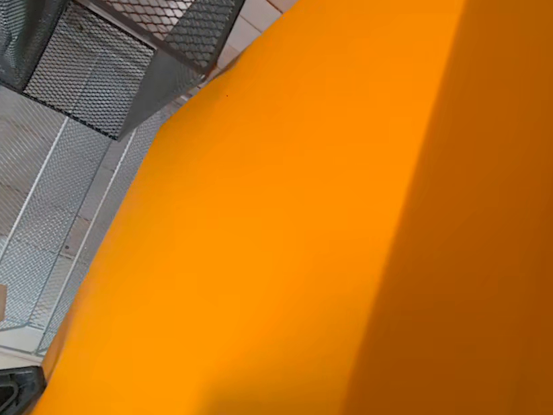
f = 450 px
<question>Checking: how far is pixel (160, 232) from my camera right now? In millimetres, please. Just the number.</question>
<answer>220</answer>
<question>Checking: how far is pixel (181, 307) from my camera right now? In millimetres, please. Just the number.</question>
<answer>145</answer>
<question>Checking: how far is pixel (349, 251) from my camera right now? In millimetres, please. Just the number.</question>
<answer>86</answer>
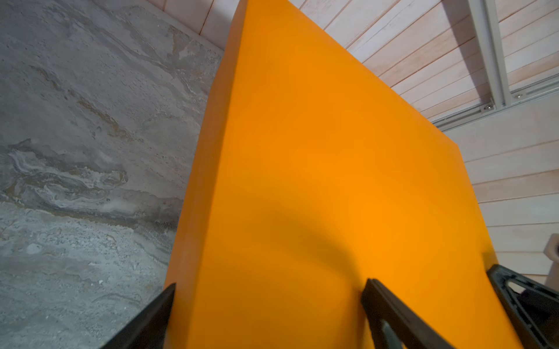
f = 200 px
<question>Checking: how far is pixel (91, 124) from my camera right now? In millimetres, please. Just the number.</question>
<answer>261</answer>
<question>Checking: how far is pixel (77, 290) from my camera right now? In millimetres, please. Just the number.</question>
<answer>217</answer>
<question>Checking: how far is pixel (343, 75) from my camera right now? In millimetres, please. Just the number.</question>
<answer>136</answer>
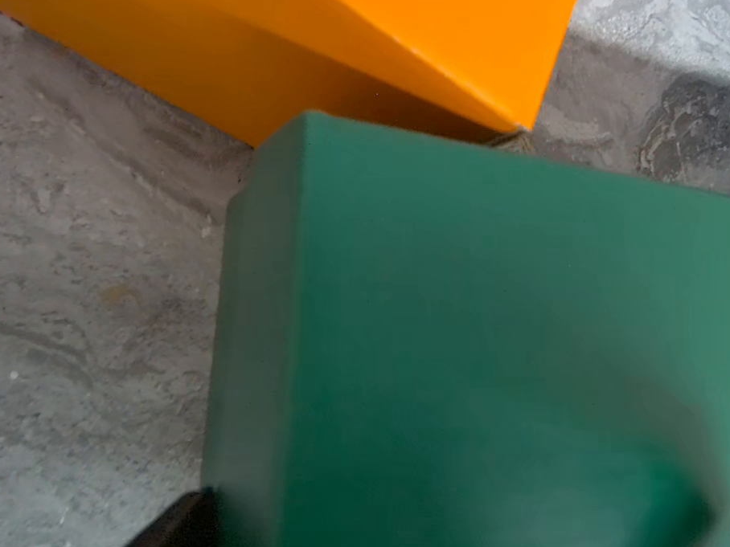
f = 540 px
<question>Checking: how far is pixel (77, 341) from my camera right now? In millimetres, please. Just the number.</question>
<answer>172</answer>
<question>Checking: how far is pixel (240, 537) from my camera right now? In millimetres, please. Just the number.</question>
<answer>91</answer>
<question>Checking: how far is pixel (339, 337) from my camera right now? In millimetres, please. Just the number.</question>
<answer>82</answer>
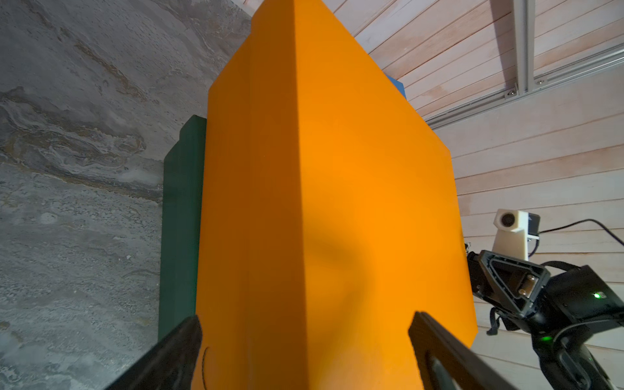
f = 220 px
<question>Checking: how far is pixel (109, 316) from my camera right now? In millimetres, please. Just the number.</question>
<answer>217</answer>
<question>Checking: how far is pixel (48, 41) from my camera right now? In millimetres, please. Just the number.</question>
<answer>218</answer>
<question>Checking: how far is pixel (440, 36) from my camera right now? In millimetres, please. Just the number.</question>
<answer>516</answer>
